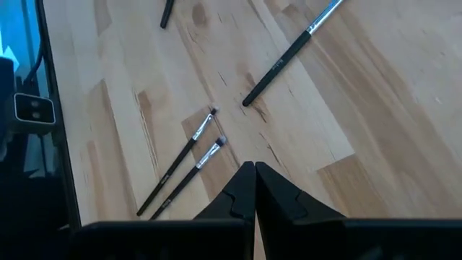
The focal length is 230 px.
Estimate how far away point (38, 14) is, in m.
0.410
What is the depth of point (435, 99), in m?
0.159
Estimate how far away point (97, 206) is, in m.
0.279
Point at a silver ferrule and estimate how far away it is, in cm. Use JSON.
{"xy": [214, 149], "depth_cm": 22.4}
